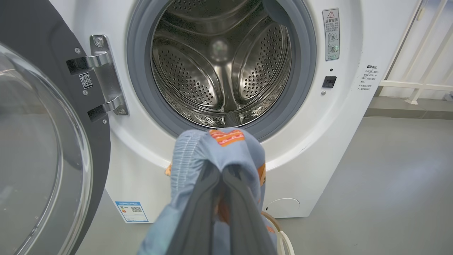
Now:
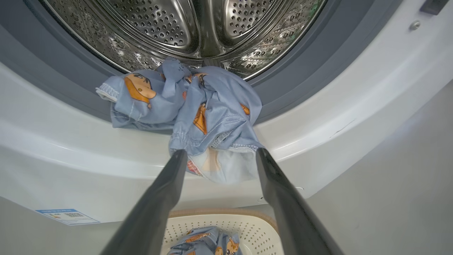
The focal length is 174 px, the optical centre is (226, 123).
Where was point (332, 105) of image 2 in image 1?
[295, 135]
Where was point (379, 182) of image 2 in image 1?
[376, 212]
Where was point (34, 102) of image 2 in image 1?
[154, 128]
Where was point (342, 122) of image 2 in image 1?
[303, 145]
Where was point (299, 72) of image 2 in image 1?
[273, 117]
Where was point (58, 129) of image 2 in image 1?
[157, 142]
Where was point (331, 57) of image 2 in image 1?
[284, 110]
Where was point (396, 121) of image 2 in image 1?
[340, 145]
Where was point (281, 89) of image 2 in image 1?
[264, 126]
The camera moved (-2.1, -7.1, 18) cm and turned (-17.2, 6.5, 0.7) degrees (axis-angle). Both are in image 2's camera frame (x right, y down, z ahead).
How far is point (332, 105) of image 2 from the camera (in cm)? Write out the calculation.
In image 1: (295, 135)
Lens distortion: small
Corrected for the turn = (295, 135) rotated by (17.2, -6.5, -0.7) degrees = (274, 82)
Parallax in x = 274 - 332 = -58 px
Pixels from centre = 274 - 226 = 48 px
Depth = (focal length · move right - pixels from centre · move ahead) / parallax = (174 · (-2.1) - 48 · 18) / (-58) = (-365.4 - 864) / (-58) = -1229.4 / (-58) = 21.2 cm
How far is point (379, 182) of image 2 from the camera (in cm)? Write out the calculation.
In image 1: (376, 212)
Lens distortion: too large to triangulate
Depth ≈ 51.7 cm
